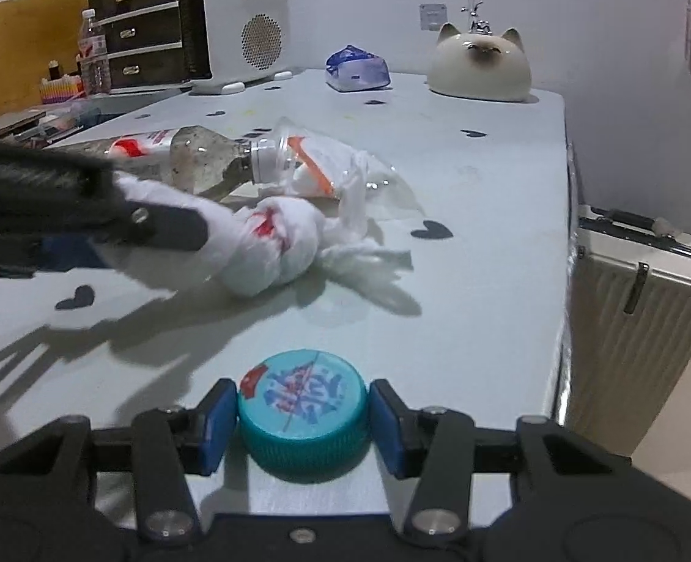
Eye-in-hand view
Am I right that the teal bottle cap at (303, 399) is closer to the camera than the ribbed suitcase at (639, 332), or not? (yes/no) Yes
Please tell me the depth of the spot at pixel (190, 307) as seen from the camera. Somewhere near 23 cm.
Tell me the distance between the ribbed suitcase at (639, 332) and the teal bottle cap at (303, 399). Best guess: 78 cm.
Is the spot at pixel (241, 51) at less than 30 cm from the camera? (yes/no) No
